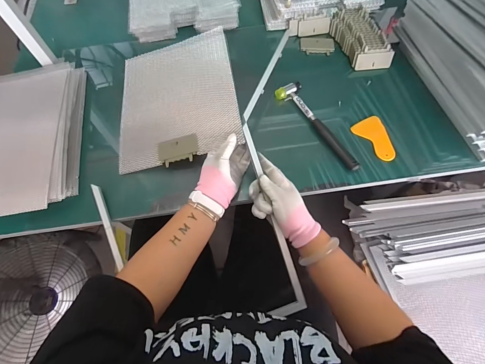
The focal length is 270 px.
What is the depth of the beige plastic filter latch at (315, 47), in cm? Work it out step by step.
Endpoints: (299, 44), (335, 46)
True size ≈ 9.4 cm
Size in the image = √((335 - 299)² + (46 - 44)²) = 36 px
Distance = focal length · true size / size in the image = 270 · 9.4 / 36 = 70.5 cm
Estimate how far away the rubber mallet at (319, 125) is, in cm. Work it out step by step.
Endpoints: (278, 88), (359, 167)
True size ≈ 24.8 cm
Size in the image = √((359 - 278)² + (167 - 88)²) = 113 px
Distance = focal length · true size / size in the image = 270 · 24.8 / 113 = 59.3 cm
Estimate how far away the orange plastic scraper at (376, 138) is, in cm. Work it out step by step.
Endpoints: (357, 122), (394, 158)
True size ≈ 11.2 cm
Size in the image = √((394 - 357)² + (158 - 122)²) = 52 px
Distance = focal length · true size / size in the image = 270 · 11.2 / 52 = 58.2 cm
